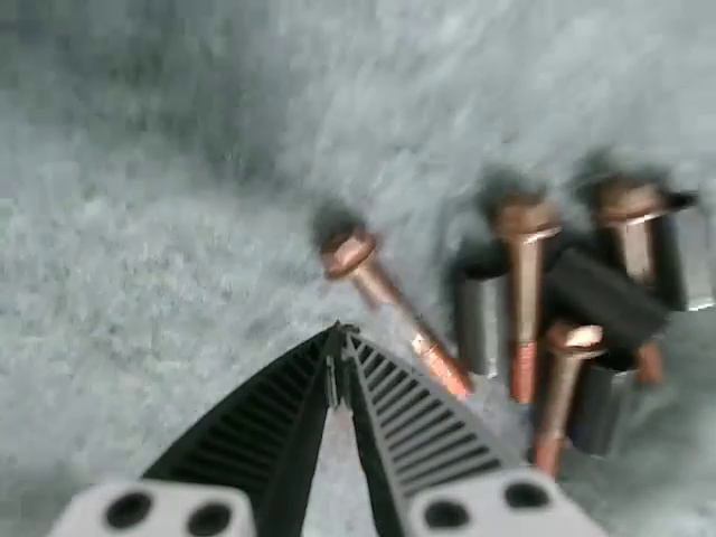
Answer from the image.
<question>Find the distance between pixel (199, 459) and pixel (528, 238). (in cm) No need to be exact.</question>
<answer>11 centimeters</answer>
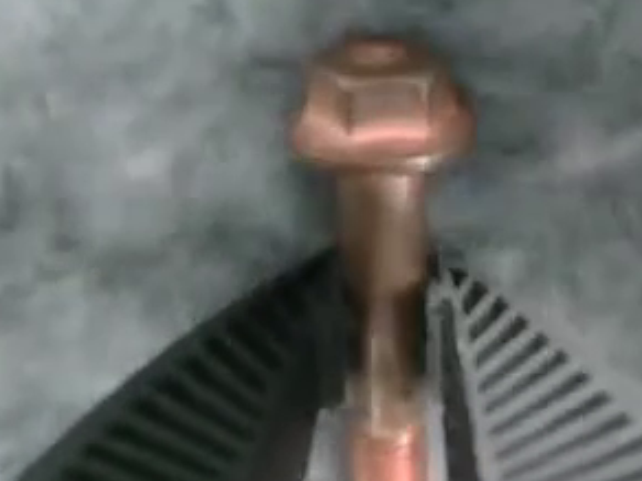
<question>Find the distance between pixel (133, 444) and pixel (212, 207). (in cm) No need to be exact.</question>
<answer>3 centimeters</answer>
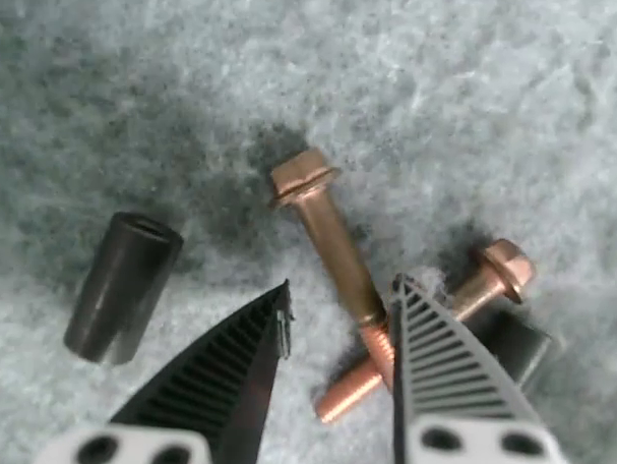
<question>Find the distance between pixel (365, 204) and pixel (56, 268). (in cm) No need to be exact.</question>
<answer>8 centimeters</answer>
